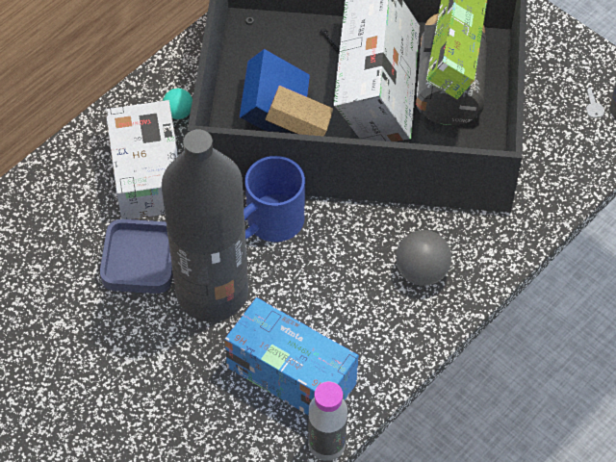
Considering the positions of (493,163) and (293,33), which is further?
(293,33)

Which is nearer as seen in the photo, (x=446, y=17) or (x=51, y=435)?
(x=51, y=435)

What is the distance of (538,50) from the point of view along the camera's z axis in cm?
210.0

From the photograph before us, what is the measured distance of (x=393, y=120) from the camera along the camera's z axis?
1956 mm

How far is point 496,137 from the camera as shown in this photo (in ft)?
6.63

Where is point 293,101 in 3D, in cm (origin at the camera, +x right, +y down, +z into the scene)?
(-1.9, -16.1, 194.9)

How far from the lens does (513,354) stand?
2.60 metres

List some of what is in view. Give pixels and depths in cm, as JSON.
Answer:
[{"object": "bottle", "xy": [327, 422], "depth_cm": 170.4}, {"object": "box", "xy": [266, 87], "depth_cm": 197.8}]

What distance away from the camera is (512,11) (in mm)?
2083

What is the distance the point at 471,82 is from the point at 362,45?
16.5 cm

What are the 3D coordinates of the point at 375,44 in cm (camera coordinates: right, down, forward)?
(8.5, -23.3, 196.2)

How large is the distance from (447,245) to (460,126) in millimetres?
219

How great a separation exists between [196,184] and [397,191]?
365mm

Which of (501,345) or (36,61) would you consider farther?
(501,345)

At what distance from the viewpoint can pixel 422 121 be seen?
2.03m

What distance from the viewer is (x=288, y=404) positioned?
182.1cm

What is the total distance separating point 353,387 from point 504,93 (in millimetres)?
473

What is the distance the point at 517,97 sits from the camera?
191.0 centimetres
